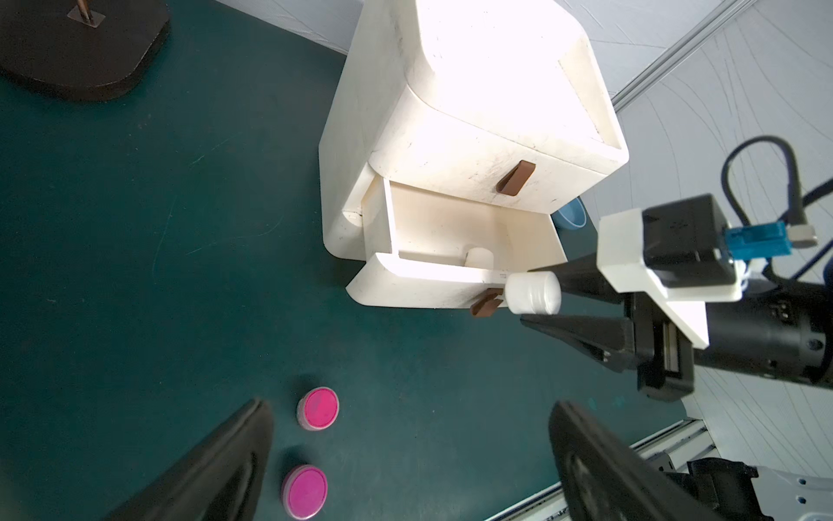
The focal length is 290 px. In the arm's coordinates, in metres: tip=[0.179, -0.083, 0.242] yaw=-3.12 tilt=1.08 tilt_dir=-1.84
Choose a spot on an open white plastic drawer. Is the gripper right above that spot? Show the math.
Open white plastic drawer: at (405, 289)
Spot straight below the gripper: (292, 432)
Error right in the picture: about 0.049 m
Error up in the picture: about 0.094 m
Picture right, in the arm's axes = (cos(yaw), sin(yaw)) = (cos(-3.12), sin(-3.12)) = (-1.000, -0.022)
Picture up, in the arm's axes = (-sin(yaw), cos(yaw)) = (0.022, -1.000)
Move = error right * picture right + error up * picture up = 0.049 * (-1.000, -0.022) + 0.094 * (0.022, -1.000) = (-0.047, -0.095) m
Goal = tip + move = (0.179, -0.083) + (-0.047, -0.095) = (0.132, -0.178) m
Distance to move = sqrt((-0.047)^2 + (-0.095)^2) = 0.106 m
Lined up (within 0.02 m)? 0.106 >= 0.02, so no
